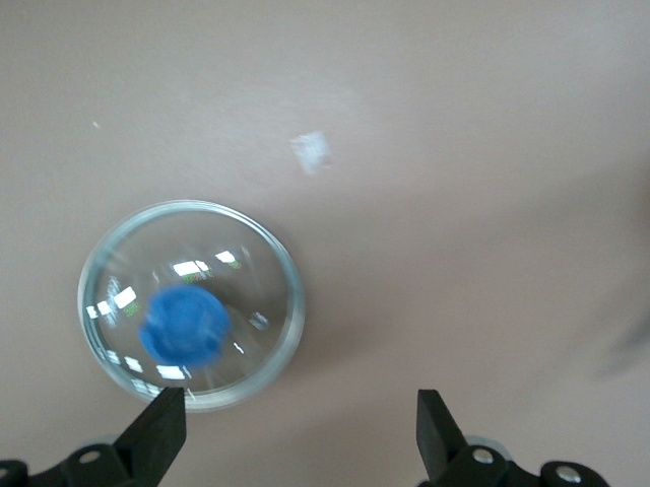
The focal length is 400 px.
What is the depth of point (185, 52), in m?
0.292
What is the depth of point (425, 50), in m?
0.316
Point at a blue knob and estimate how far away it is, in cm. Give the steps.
Location: (177, 322)
Endpoints: (146, 314), (223, 339)
Size in pixels = sqrt((223 - 146)^2 + (339 - 314)^2) = 81 px
True size ≈ 6.1 cm
Depth = focal length * true size / size in pixels = 400 * 6.1 / 81 = 30.1 cm
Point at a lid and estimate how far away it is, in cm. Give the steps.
Location: (193, 303)
Endpoints: (95, 353), (288, 256)
Size in pixels = sqrt((288 - 95)^2 + (353 - 256)^2) = 216 px
True size ≈ 17.7 cm
Depth = focal length * true size / size in pixels = 400 * 17.7 / 216 = 32.8 cm
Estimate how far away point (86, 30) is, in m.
0.280
